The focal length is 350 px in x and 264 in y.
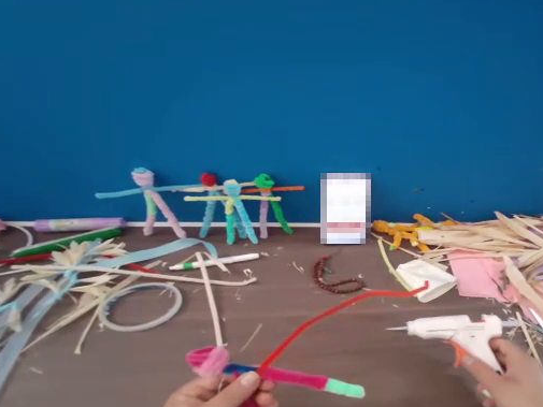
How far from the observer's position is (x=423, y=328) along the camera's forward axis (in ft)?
1.098

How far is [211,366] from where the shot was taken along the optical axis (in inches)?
10.60

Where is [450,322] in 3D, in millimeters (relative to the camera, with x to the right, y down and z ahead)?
(191, 174, 330)

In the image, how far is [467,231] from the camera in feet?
1.805

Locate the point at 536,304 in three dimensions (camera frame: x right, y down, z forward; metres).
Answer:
(0.379, 0.194, 0.409)

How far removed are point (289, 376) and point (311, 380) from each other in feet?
0.057

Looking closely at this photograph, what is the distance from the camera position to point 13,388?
1.315 ft

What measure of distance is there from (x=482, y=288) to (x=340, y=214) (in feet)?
0.860

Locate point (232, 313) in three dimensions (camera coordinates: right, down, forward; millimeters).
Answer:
(-48, 188, 460)

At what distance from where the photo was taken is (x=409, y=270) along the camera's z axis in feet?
1.505

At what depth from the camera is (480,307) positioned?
16.67 inches

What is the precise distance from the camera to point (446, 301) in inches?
17.53

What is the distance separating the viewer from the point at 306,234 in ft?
1.954

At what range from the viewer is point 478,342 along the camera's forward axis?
0.991ft

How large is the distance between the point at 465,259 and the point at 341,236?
215 millimetres
